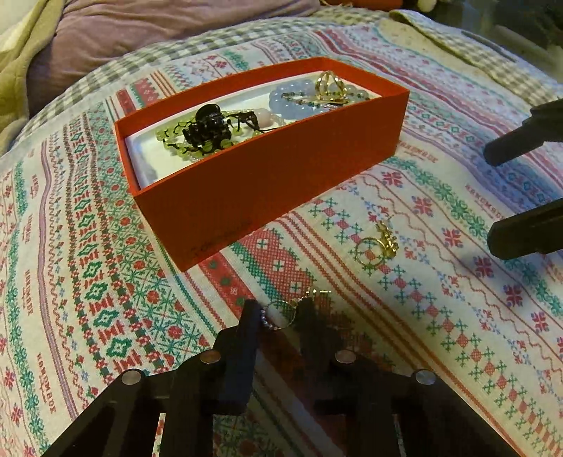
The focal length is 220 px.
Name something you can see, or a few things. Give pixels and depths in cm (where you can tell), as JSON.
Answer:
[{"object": "small earring", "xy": [282, 315], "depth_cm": 11.6}, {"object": "gold ring", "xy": [377, 246]}]

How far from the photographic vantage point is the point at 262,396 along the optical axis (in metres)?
0.094

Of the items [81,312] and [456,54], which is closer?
[81,312]

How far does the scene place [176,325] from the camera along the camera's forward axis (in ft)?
0.366

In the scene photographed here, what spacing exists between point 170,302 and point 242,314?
0.043m

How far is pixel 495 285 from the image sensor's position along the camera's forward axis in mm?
112

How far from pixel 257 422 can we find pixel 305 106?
18.2 centimetres

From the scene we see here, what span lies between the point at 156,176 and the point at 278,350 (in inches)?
4.30

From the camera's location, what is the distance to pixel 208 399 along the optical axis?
0.209 ft

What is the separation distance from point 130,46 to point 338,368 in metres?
0.592

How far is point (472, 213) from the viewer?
0.141 meters

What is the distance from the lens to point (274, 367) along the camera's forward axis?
0.102 meters

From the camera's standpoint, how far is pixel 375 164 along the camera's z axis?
17.2 centimetres

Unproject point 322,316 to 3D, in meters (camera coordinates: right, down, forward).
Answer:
(0.019, 0.038, 0.115)

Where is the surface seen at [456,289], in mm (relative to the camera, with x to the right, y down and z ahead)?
(97, 30, 115)

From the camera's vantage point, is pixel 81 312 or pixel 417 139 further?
pixel 417 139

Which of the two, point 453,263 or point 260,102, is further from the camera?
point 260,102

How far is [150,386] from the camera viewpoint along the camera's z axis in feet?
0.216
